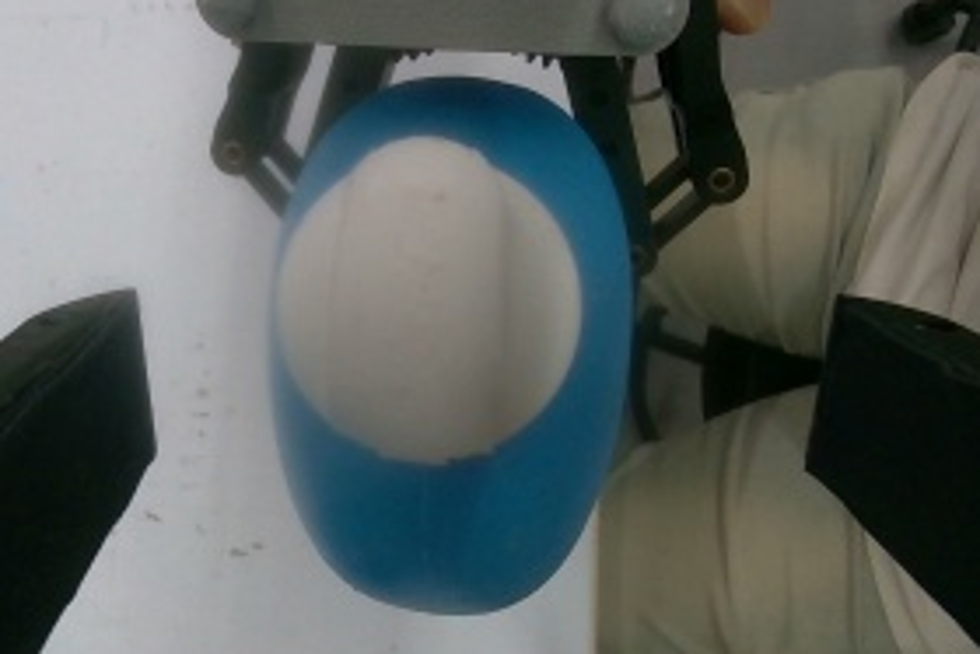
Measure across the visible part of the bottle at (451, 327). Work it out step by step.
Physical size ≈ 7.6 cm
Endpoints: (451, 78), (451, 613)
Size in the image = 613 - 78 = 535 px
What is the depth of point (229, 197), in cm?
37.7
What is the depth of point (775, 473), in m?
0.453
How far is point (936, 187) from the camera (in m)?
0.437
